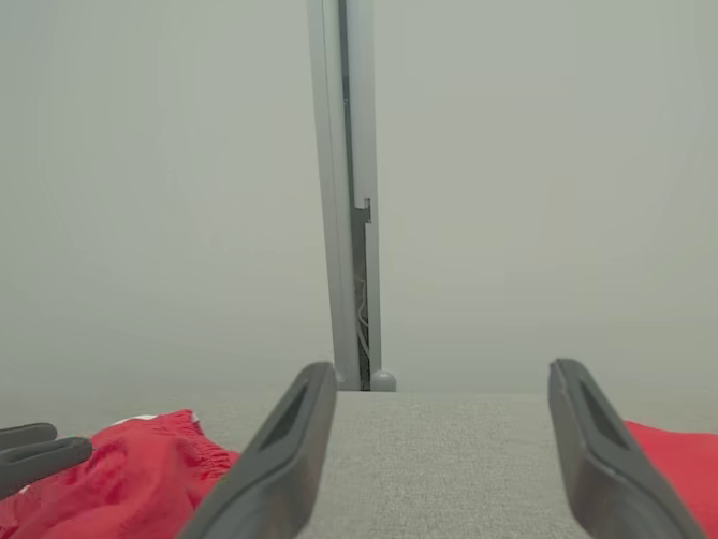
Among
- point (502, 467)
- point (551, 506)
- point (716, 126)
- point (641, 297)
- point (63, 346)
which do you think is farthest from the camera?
point (63, 346)

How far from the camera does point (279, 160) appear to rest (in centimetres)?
73.5

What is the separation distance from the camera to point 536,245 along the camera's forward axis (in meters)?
0.711

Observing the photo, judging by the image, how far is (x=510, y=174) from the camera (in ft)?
2.274

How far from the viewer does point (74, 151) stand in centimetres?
77.4

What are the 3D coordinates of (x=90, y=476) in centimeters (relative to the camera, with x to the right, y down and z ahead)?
(-11.3, 8.8, 23.1)

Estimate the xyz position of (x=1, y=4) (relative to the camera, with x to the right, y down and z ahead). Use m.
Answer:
(-0.433, -0.320, 0.737)

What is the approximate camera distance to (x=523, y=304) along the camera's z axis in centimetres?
73.6

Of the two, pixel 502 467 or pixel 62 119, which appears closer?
pixel 502 467

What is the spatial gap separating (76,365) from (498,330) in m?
0.647

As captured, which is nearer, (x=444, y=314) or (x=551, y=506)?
(x=551, y=506)

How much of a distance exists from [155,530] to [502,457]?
0.240 meters

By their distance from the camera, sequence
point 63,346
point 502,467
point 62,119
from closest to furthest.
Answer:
point 502,467 < point 62,119 < point 63,346

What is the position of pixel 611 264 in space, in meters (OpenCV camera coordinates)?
(0.346, -0.009, 0.697)

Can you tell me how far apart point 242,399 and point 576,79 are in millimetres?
538

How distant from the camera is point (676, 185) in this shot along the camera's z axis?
25.84 inches

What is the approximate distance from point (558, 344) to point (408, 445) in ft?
1.437

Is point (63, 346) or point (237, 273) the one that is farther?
point (63, 346)

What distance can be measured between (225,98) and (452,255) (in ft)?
1.152

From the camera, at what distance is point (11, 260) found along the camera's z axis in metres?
0.834

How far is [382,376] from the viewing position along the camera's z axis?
0.803 metres

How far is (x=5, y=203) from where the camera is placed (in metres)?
0.810

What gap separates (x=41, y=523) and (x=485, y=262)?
60.8 cm
